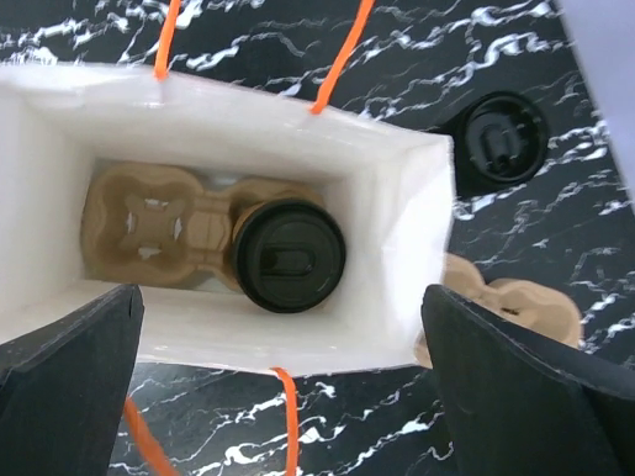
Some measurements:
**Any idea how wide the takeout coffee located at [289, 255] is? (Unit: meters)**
approx. 0.086 meters

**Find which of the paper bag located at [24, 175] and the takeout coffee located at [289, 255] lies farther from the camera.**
the takeout coffee

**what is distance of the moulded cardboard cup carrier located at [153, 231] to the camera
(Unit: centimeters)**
approx. 46.1 centimeters

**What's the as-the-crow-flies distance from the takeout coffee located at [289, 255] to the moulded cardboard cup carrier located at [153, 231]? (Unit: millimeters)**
approx. 165 millimeters

